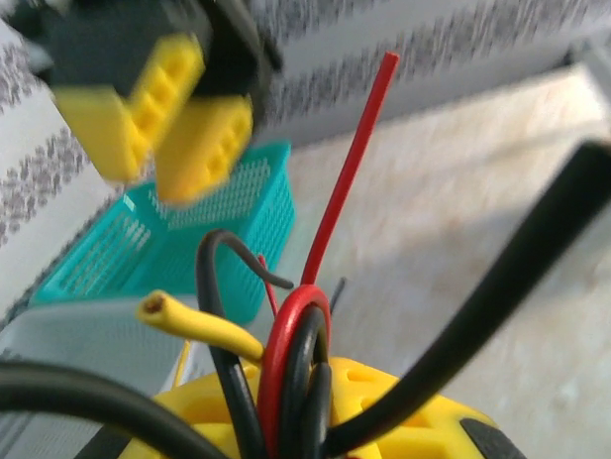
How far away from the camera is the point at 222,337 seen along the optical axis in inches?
2.49

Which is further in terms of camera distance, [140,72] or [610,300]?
[610,300]

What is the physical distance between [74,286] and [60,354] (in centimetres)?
10.8

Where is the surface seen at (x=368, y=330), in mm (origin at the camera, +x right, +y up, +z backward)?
(61, -97, -374)

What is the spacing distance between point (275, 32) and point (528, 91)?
1.341 ft

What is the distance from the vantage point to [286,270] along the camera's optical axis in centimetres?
49.6

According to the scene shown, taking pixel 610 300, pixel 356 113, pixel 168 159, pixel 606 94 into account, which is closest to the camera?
pixel 168 159

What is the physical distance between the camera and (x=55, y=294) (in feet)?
1.764

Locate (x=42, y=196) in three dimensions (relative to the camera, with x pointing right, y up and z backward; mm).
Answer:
(-418, 52, -605)

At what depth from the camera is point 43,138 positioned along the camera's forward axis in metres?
0.620

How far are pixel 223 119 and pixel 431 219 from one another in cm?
31.7

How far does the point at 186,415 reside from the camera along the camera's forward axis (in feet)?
0.225

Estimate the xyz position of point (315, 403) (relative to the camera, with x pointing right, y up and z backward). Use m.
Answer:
(0.002, -0.029, -0.063)

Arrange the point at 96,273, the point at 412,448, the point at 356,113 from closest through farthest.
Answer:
the point at 412,448, the point at 96,273, the point at 356,113

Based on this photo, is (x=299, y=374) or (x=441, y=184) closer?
(x=299, y=374)

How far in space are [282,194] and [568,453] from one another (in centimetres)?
37.5

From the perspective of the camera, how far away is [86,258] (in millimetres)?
589

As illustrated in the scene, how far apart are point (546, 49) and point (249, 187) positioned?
0.492 meters

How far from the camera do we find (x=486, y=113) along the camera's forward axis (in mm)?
555

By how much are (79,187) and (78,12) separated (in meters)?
0.592

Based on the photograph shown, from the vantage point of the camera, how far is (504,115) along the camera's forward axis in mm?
533

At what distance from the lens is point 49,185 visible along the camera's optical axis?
2.025 ft

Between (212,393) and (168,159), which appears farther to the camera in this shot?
(168,159)
